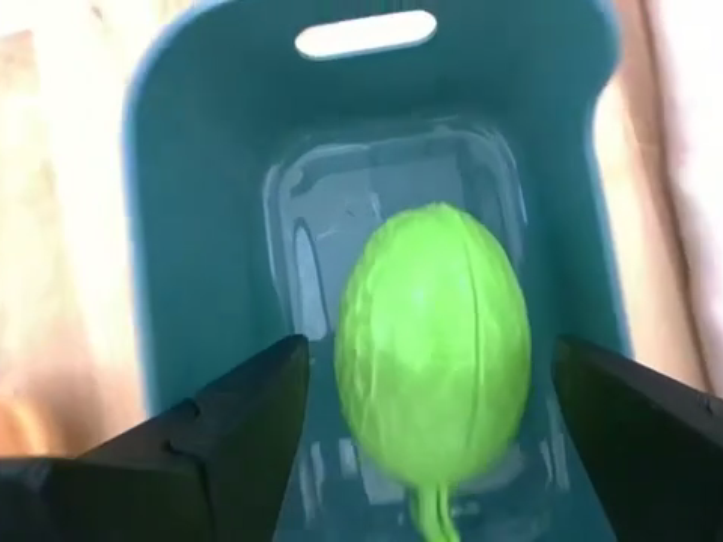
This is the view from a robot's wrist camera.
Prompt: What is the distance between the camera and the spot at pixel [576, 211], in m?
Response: 0.120 m from the camera.

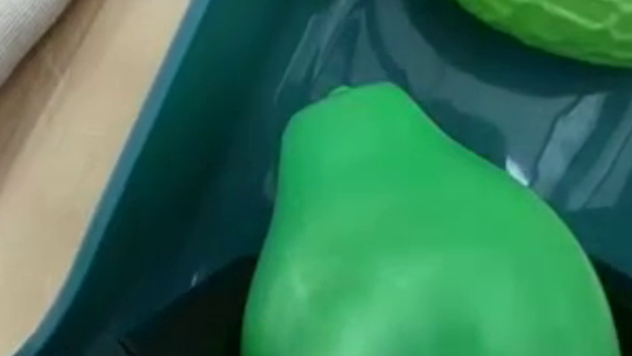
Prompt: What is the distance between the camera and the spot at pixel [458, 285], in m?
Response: 0.071 m from the camera.

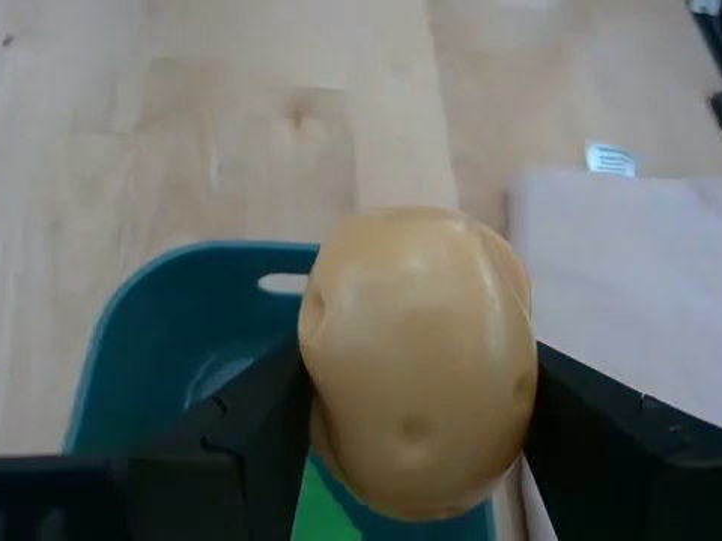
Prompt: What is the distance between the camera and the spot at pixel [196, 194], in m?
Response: 0.203 m from the camera.

